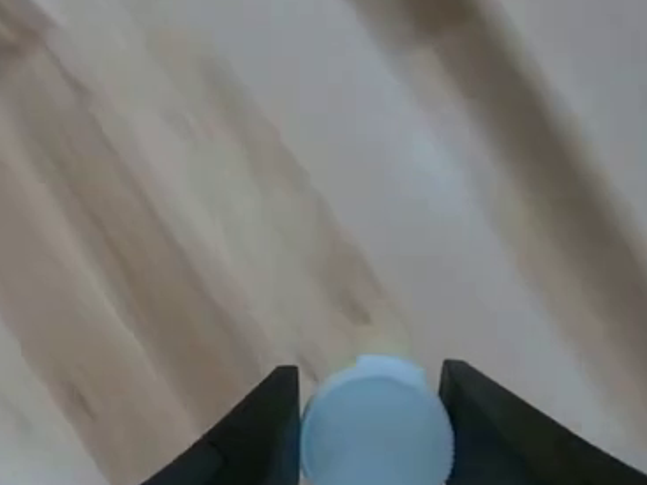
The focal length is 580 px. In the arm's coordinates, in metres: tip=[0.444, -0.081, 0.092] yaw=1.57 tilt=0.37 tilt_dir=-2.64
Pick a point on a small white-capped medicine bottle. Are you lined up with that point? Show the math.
Small white-capped medicine bottle: pixel (378, 438)
Going straight down, the gripper lands at: (363, 389)
Error right in the image ≈ 0.004 m
Error up in the image ≈ -0.004 m
Image right, in the arm's axes = (cos(yaw), sin(yaw)) = (cos(1.57), sin(1.57)) = (0.001, 1.000)
Image up, in the arm's axes = (-sin(yaw), cos(yaw)) = (-1.000, 0.001)
Move = error right * image right + error up * image up = 0.004 * (0.001, 1.000) + (-0.004) * (-1.000, 0.001) = (0.004, 0.004) m
New position = tip + move = (0.444, -0.081) + (0.004, 0.004) = (0.448, -0.077) m
Distance to move = sqrt(0.004^2 + 0.004^2) = 0.006 m
Lined up (within 0.02 m)? 0.006 < 0.02, so yes
